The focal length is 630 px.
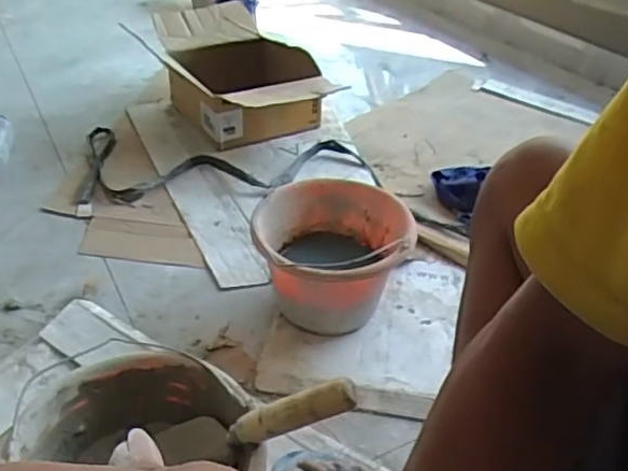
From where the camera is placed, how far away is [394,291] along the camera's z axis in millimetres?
1039

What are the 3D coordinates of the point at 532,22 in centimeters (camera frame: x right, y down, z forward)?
(77.5, -75.5, 221.0)

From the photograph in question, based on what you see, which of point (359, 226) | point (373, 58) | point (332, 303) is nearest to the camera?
point (332, 303)

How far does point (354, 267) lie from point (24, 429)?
0.428 metres

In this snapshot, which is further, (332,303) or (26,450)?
(332,303)

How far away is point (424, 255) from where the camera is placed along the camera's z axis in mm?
1121

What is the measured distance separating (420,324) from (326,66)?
1.194 metres

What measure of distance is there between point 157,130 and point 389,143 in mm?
550

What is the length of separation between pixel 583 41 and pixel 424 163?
3.243 feet

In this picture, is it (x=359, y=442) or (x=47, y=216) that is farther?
(x=47, y=216)

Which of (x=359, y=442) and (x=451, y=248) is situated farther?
(x=451, y=248)

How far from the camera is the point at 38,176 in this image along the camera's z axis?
1.305 m

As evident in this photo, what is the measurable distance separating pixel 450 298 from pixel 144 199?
619 millimetres

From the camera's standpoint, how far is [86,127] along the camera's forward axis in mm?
1472

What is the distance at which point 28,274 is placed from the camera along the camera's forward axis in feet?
3.415

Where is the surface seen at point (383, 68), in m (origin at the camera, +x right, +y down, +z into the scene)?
(0.231, -0.555, 2.077)

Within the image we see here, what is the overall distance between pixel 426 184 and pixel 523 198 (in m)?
0.723

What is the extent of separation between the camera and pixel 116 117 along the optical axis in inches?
59.53

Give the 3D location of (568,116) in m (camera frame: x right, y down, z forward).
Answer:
(0.679, -0.317, 1.667)

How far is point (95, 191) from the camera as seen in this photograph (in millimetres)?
1247

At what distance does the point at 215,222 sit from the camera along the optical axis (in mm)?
1184

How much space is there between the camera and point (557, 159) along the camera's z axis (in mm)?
585

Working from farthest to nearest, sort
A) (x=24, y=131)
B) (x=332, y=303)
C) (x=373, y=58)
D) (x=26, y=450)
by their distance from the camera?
(x=373, y=58) → (x=24, y=131) → (x=332, y=303) → (x=26, y=450)
